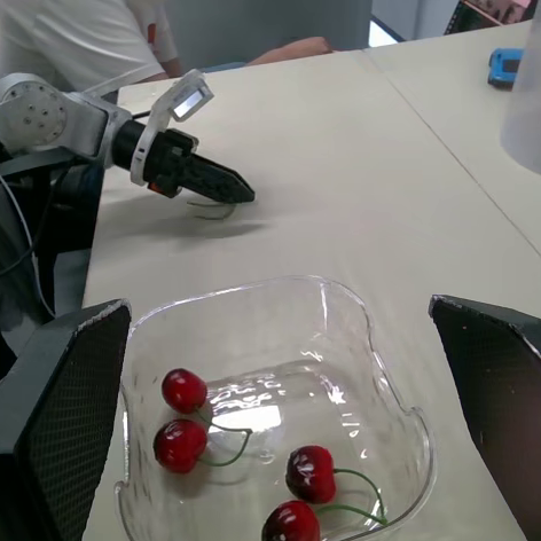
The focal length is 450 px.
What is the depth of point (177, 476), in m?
0.281
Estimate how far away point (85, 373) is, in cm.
7.4
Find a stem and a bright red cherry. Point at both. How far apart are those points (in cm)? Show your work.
Stem: pixel (331, 507), depth ≈ 25.3 cm
Bright red cherry: pixel (185, 390), depth ≈ 29.3 cm
Offset in the image plane ≈ 10.4 cm
Depth offset = 29.3 − 25.3 = 4.0 cm
Distance = √(offset in the image plane² + depth offset²) = √(10.4² + 4.0²) = 11.1 cm
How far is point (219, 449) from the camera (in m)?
0.288
